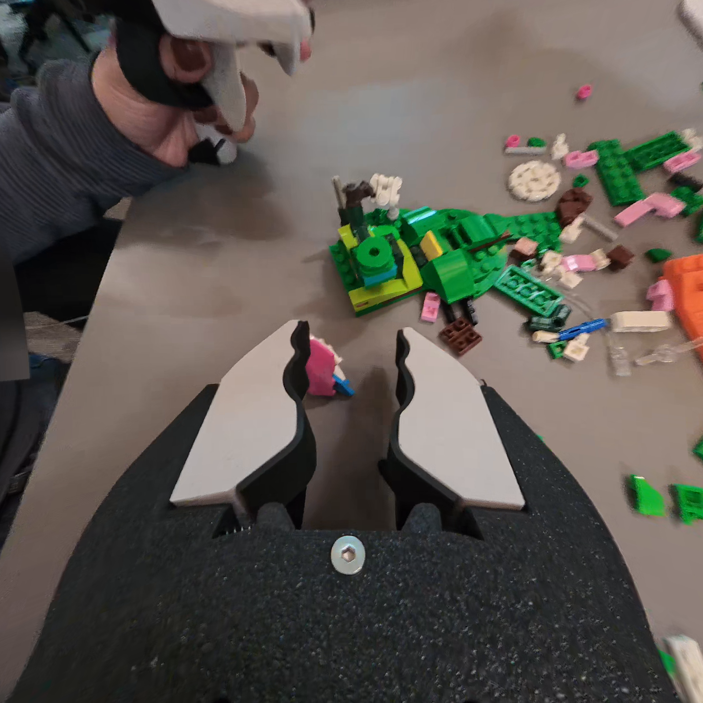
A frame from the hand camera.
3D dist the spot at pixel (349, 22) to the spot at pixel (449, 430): 36.4 cm
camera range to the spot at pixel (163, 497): 6.1 cm
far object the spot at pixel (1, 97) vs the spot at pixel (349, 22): the spot at pixel (1, 97)
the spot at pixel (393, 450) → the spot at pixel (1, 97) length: 251.6 cm
